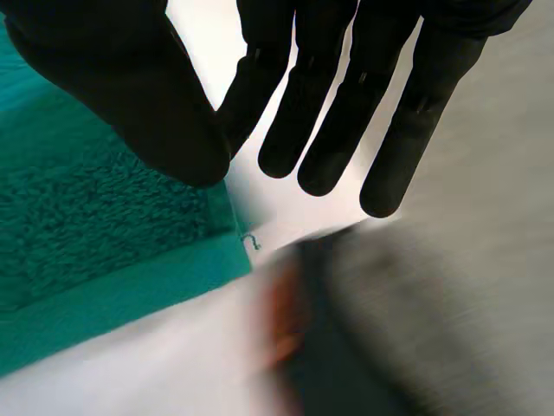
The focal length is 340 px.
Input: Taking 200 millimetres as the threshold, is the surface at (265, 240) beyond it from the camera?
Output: yes
